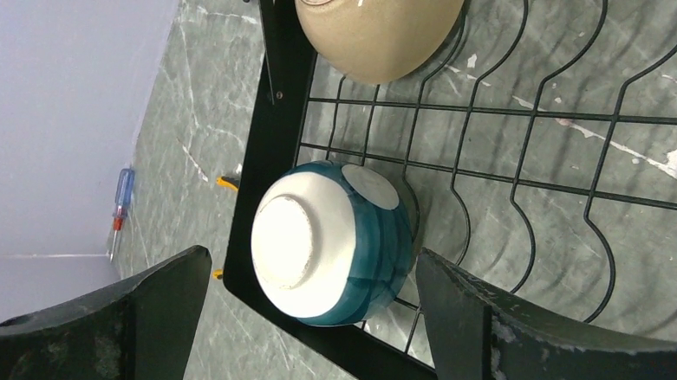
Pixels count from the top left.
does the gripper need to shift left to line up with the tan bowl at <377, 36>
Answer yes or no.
No.
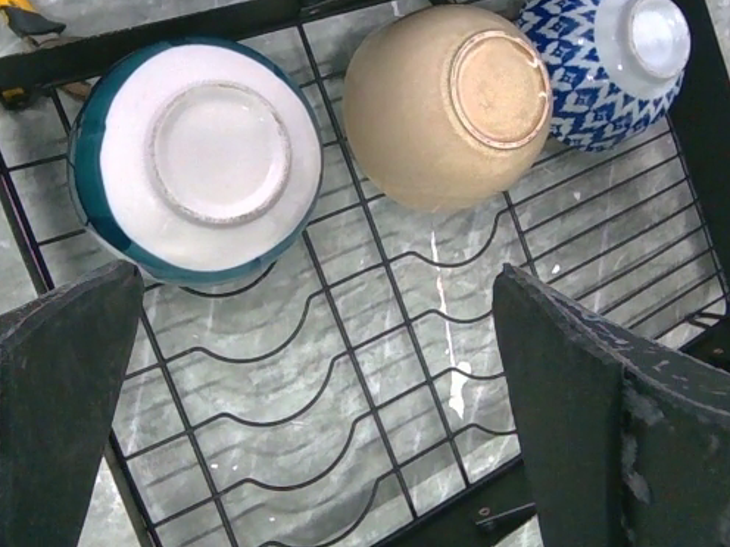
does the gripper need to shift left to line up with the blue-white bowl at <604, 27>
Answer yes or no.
No.
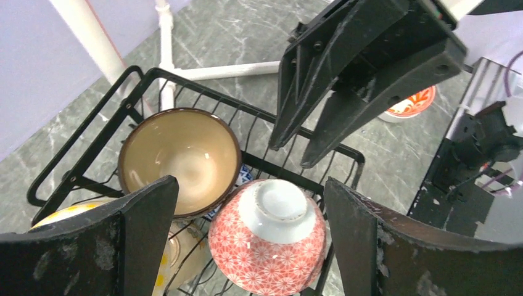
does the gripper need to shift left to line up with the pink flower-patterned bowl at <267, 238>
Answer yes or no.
No.
